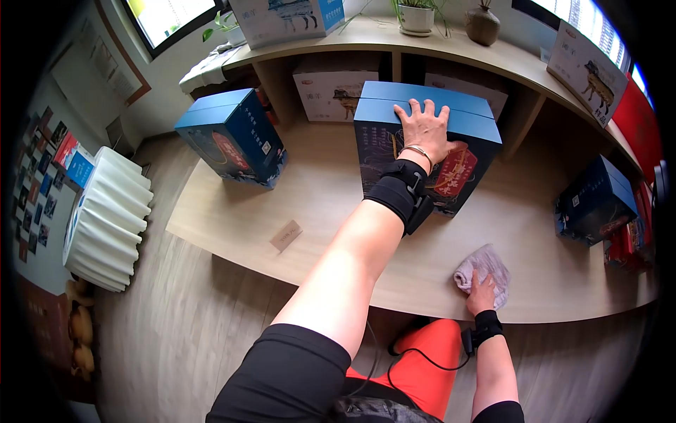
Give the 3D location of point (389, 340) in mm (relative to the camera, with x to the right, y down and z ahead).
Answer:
(222, 557, 839)

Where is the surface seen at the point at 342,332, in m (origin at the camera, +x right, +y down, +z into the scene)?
(0.002, 0.102, 0.171)

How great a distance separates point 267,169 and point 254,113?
0.212 m

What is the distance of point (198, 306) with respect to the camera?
106.4 centimetres

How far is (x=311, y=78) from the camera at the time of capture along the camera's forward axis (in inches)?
26.37

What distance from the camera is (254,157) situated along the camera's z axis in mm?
642

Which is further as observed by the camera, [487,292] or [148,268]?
[148,268]

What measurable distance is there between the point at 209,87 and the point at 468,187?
103.2 cm

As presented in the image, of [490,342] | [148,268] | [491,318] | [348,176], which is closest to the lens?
[490,342]

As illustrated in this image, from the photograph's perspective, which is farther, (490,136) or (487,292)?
(487,292)

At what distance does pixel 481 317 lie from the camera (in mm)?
377

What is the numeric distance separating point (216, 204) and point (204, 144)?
0.296 m

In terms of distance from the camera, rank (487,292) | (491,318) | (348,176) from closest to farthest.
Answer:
1. (491,318)
2. (487,292)
3. (348,176)

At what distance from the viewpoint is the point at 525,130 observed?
0.513 meters

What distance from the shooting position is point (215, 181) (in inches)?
33.30

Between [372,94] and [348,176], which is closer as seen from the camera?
[372,94]

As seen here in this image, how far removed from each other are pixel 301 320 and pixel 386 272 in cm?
44.7

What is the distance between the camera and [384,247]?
0.253m

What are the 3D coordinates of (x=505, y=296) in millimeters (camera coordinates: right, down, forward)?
(505, 244, 481)

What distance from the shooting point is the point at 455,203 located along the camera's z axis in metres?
0.555

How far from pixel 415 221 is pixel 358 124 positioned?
0.216m

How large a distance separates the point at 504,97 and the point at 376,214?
726mm

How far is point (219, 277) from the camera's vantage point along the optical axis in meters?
1.110
